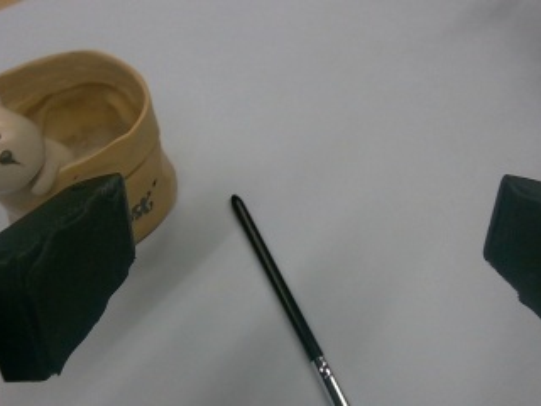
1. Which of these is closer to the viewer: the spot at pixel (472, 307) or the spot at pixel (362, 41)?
the spot at pixel (472, 307)
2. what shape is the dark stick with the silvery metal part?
It's long, thin and straight, with a tapered tip.
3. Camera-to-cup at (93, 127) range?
about 20.4 cm
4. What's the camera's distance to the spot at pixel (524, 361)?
about 18.1 cm
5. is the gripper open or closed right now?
The gripper is open, with its two jaws wide apart.
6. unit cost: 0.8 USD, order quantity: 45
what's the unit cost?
0.8 USD
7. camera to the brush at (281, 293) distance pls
about 19.4 cm
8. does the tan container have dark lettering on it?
Yes, it does.
